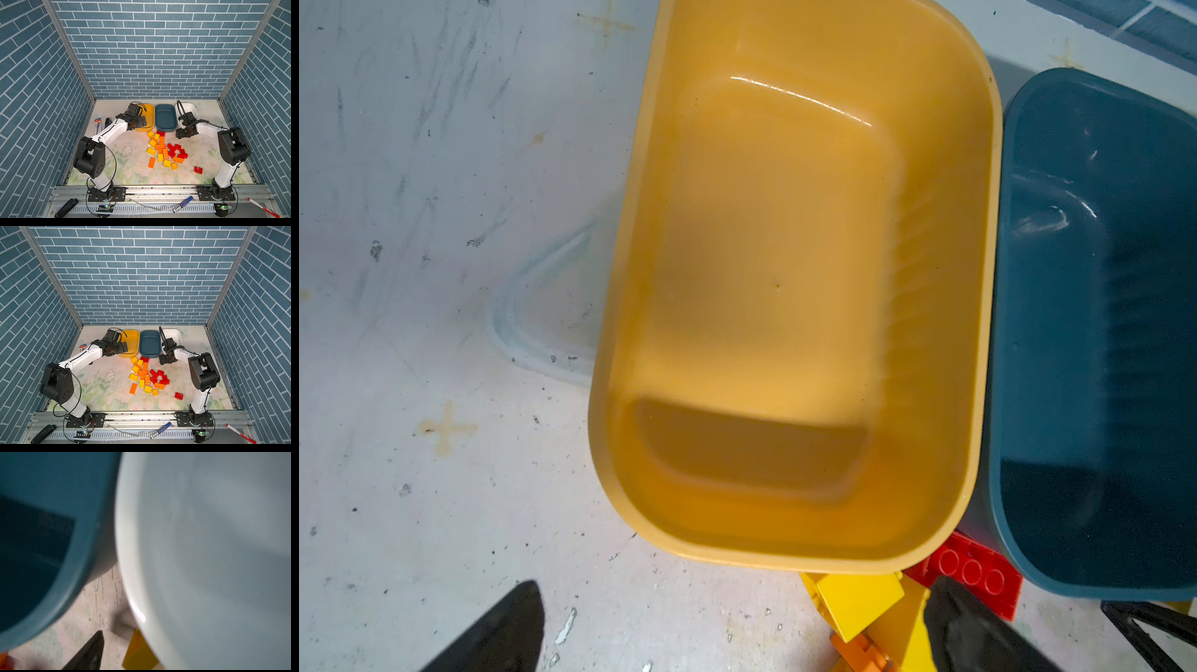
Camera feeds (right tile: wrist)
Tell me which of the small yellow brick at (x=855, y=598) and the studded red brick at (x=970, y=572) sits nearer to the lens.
the small yellow brick
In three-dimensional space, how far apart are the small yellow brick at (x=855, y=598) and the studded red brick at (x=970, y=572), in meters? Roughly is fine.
0.08 m
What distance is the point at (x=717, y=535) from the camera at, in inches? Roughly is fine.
6 in
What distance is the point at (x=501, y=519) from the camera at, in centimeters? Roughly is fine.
18 cm
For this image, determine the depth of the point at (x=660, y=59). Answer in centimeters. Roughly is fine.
16 cm
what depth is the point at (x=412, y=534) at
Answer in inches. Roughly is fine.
7 in
